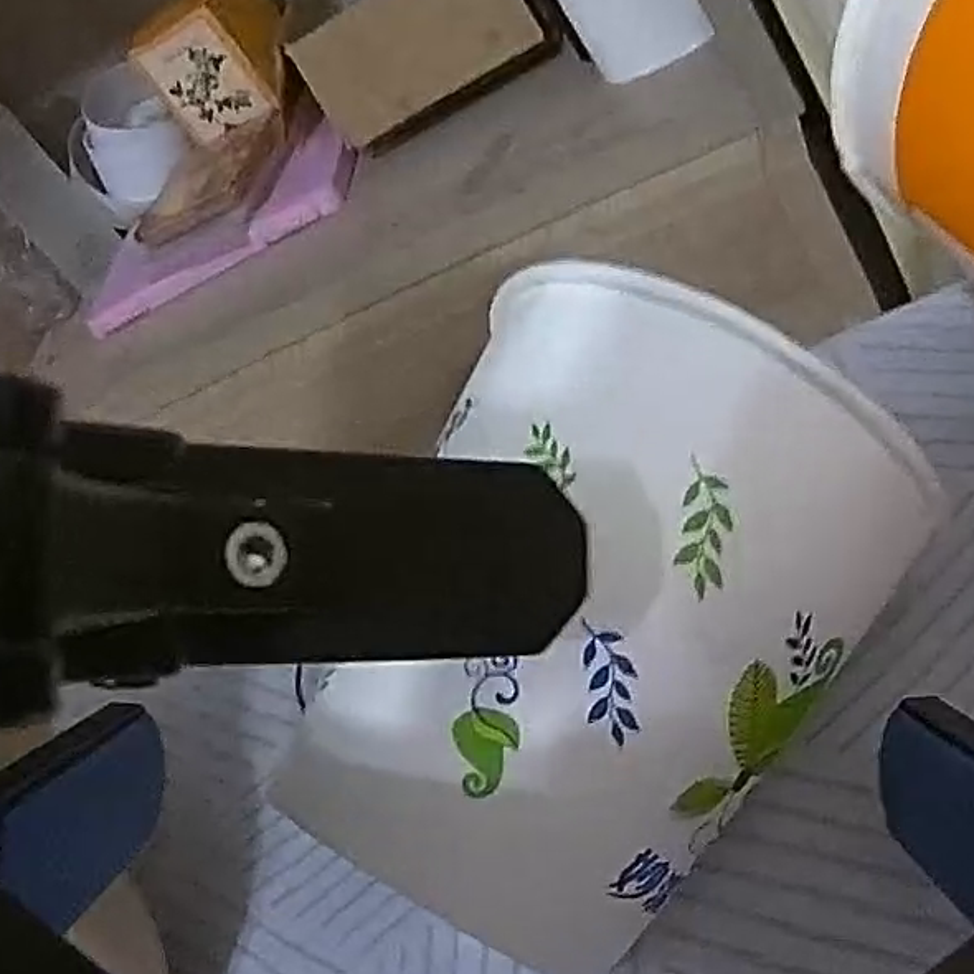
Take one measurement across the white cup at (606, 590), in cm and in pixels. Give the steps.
Real size ~ 7.7 cm
Edge pixels: (416, 900), (768, 328)
Size in the image = sqrt((768 - 416)**2 + (900 - 328)**2) = 672 px
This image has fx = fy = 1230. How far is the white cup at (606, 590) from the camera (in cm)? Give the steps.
Depth = focal length * real size / size in the image = 1230 * 7.7 / 672 = 14.1 cm
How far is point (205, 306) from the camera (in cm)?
59.9
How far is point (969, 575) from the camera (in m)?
0.17
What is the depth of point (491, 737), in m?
0.13
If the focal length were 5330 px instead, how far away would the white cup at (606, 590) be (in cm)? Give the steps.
Depth = focal length * real size / size in the image = 5330 * 7.7 / 672 = 61.1 cm
